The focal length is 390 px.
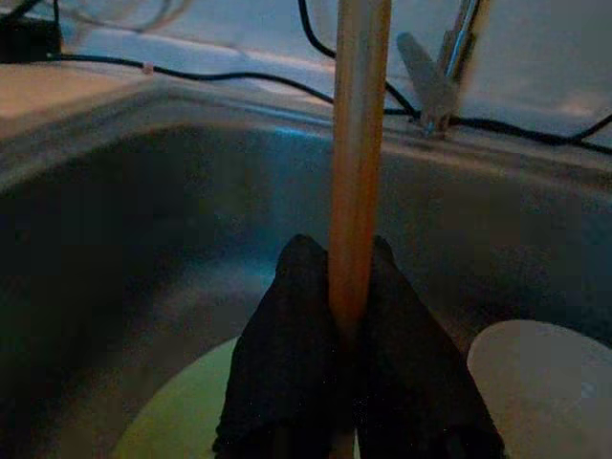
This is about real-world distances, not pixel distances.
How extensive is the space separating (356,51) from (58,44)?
0.482m

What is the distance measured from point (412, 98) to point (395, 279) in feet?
1.170

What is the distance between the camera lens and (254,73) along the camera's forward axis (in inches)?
16.38

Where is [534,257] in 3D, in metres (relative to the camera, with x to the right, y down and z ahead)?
(0.214, 0.031, 0.352)

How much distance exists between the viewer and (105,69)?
40.1cm

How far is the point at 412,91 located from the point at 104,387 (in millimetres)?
372

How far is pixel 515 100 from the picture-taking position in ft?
1.284

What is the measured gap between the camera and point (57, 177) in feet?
0.751

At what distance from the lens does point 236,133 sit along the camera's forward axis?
0.345m

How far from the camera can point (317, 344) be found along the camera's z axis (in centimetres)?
6.0

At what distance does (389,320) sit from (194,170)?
0.299m

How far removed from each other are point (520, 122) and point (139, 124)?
370 millimetres

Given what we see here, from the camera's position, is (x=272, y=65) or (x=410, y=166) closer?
(x=410, y=166)

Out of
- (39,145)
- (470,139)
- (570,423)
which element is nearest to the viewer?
(39,145)

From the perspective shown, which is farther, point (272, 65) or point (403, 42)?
point (272, 65)

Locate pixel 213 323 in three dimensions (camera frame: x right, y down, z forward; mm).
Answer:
(-80, 90, 346)

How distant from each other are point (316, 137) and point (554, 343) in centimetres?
27.6

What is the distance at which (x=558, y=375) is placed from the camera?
0.314 meters

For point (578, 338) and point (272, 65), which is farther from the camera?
point (272, 65)

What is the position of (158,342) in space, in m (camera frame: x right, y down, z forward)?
(-0.119, 0.098, 0.316)

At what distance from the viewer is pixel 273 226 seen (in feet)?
1.253

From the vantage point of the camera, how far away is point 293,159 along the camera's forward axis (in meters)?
0.356

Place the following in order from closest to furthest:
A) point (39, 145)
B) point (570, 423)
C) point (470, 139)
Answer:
point (39, 145) < point (570, 423) < point (470, 139)
